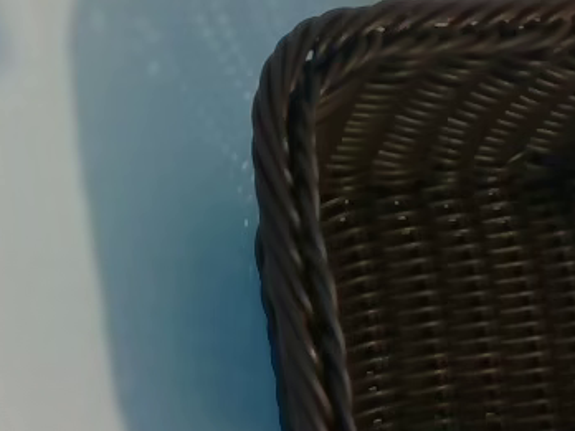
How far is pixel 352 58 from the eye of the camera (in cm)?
25.2

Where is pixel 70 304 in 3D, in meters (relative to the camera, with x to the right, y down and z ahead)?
(-0.076, 0.031, 0.304)

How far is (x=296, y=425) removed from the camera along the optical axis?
0.786 ft

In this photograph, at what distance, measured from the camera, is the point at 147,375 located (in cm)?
31.1

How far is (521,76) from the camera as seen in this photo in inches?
11.64

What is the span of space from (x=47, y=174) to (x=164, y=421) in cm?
9.8

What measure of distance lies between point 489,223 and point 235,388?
0.128 metres

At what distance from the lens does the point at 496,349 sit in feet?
1.173

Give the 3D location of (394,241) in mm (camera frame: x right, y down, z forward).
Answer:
(43, 11, 346)

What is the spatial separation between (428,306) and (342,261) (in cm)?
4.2

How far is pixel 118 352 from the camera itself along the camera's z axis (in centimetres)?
30.8

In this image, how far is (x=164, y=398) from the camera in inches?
12.29

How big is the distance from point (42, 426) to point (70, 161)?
9.3 cm

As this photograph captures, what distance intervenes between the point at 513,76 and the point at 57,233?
0.169m

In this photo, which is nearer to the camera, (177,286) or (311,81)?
(311,81)

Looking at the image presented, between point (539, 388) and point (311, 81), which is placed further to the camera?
point (539, 388)

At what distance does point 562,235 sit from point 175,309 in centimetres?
17.3

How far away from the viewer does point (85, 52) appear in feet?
1.040

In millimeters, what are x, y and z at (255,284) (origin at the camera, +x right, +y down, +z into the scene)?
(-12, 27, 330)

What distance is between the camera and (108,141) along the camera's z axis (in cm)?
31.6

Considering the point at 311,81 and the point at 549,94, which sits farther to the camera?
the point at 549,94
